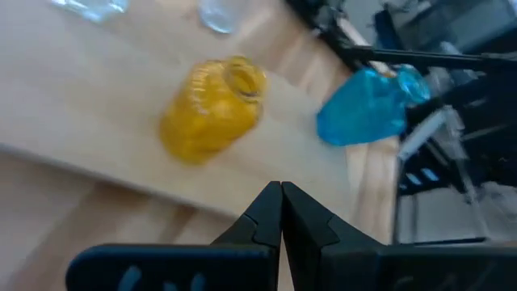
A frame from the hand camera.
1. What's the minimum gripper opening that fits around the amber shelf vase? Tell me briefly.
Somewhere near 5.8 cm.
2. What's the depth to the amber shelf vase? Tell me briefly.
Roughly 17.2 cm.
